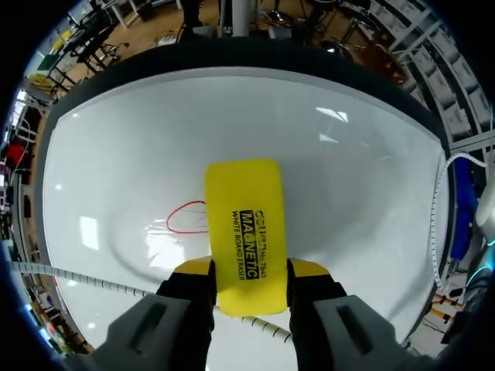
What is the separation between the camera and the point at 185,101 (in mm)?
135

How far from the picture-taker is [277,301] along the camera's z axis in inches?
3.57

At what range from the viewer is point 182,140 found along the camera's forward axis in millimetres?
133

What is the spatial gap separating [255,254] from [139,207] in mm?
115

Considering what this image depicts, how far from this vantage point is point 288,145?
137mm

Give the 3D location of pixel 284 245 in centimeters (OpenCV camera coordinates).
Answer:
(2.0, 3.5, 9.5)

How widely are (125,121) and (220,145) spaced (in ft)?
0.41

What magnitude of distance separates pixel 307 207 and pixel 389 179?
4.67 inches

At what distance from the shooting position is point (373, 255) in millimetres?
135

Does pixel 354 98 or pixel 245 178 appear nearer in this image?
pixel 245 178

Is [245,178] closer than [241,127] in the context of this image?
Yes

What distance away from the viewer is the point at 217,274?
0.303 feet

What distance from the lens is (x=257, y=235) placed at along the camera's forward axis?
3.73 inches

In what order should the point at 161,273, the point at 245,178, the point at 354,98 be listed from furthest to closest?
the point at 354,98
the point at 161,273
the point at 245,178

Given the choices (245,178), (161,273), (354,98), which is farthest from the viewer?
(354,98)

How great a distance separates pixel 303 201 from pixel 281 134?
0.06 metres

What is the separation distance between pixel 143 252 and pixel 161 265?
0.073ft

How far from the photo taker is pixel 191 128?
13.4 cm

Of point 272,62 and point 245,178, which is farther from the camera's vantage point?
point 272,62

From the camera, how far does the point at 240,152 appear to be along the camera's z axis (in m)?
0.13

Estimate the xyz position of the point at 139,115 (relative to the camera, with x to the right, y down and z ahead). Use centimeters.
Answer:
(-12.2, -8.0, 13.2)

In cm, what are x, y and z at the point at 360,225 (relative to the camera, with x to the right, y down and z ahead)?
(11.1, 3.7, 13.6)
